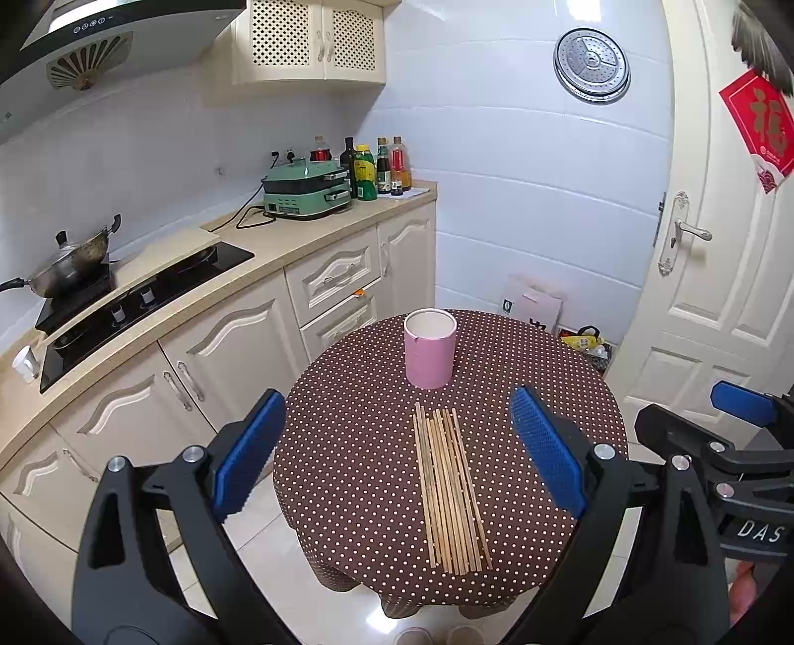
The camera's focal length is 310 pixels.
(1) Imagine a barrier running down the left edge of the frame. Which would be nearer to it sideways, the green appliance at pixel (301, 189) or the black hob at pixel (172, 283)?
(A) the green appliance
(B) the black hob
Solution: B
(2) If this picture were rotated 180 degrees, would the pink cup at pixel (436, 343) end up to the right or left of the green appliance at pixel (301, 189)?
(A) left
(B) right
Solution: A
(3) If the arm reached for the image centre instead of the black hob at pixel (172, 283), which way would it need to shift to reach the black hob at pixel (172, 283), right or left?
(A) right
(B) left
Solution: B
(4) Suppose the wrist-camera picture is spun 180 degrees. Of the green appliance at pixel (301, 189) or the pink cup at pixel (436, 343), which ends up closer to the image's top?
(A) the green appliance
(B) the pink cup
Solution: B
